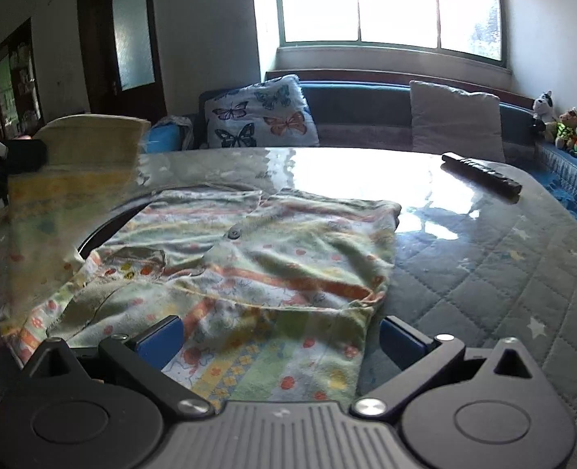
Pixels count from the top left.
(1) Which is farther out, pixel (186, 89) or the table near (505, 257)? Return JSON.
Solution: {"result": "pixel (186, 89)"}
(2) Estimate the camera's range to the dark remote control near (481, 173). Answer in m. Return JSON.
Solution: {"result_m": 0.43}
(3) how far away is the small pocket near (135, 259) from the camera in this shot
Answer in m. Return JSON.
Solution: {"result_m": 0.29}
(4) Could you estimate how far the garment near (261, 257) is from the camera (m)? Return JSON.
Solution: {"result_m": 0.28}
